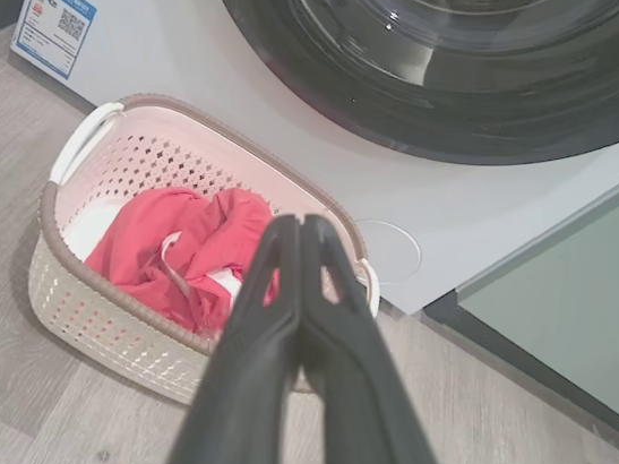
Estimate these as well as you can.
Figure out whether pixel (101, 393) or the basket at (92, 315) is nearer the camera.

the basket at (92, 315)

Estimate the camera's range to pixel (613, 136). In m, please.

0.487m

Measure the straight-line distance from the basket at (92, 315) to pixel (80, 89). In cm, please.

33.1cm

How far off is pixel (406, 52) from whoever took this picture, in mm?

505mm

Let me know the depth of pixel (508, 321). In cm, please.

77.0cm

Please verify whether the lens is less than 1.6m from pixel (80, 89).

yep

